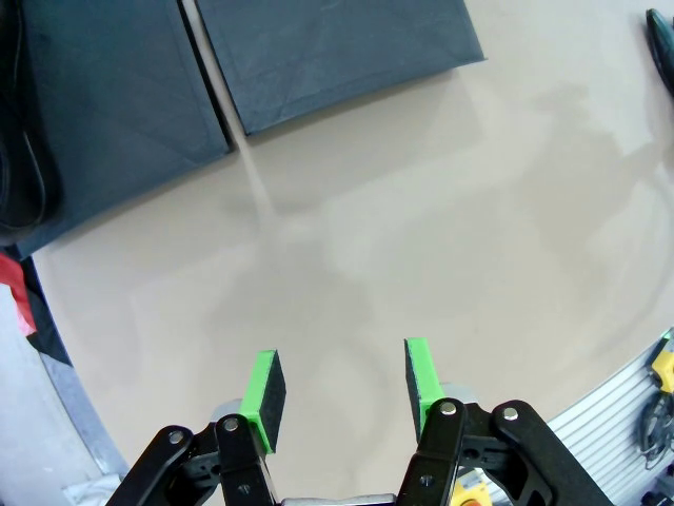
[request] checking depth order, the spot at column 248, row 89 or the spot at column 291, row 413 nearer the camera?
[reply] The spot at column 248, row 89
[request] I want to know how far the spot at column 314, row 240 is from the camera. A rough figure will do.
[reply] 345 millimetres
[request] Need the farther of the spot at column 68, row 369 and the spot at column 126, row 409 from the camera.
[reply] The spot at column 68, row 369
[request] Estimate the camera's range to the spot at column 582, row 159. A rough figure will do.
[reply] 369 millimetres
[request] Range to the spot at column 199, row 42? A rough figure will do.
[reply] 271 millimetres
